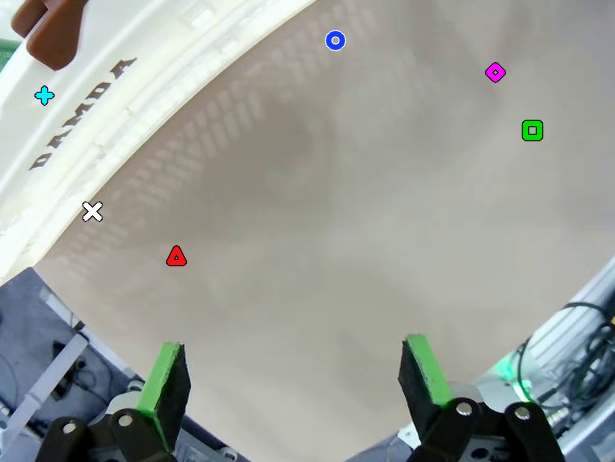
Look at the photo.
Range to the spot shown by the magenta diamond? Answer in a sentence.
The camera sees the spot shown by the magenta diamond at a depth of 26.6 centimetres.
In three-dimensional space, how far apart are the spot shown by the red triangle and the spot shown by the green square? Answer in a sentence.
The actual distance between the spot shown by the red triangle and the spot shown by the green square is close to 31.7 centimetres.
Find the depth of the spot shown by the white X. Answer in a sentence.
Along the camera's viewing axis, the spot shown by the white X is 28.9 centimetres out.
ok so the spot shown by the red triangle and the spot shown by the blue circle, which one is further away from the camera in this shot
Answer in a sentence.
Of the spot shown by the red triangle and the spot shown by the blue circle, the one sitting further away is the spot shown by the red triangle.
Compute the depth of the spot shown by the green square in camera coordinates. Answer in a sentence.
Seen from the camera, the spot shown by the green square lies at a depth of 28.0 centimetres.
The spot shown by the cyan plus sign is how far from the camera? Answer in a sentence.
The estimated depth of the spot shown by the cyan plus sign from the camera is 9.6 centimetres.
